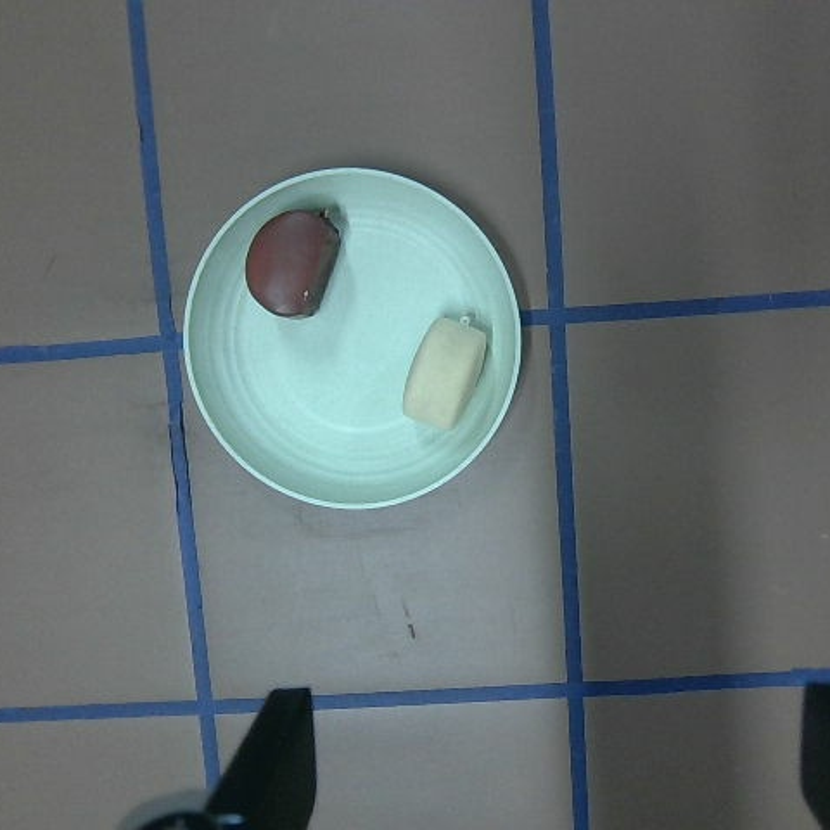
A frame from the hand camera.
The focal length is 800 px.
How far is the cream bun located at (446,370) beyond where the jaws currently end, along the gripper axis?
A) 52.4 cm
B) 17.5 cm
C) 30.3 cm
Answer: C
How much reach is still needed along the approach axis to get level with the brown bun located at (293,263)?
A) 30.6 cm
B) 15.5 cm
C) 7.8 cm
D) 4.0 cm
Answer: A
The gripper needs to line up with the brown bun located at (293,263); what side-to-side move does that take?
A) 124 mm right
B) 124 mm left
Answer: B
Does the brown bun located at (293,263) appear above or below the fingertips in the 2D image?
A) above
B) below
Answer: A
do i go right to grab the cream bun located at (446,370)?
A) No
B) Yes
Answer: A
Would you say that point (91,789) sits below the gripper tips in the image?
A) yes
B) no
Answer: A
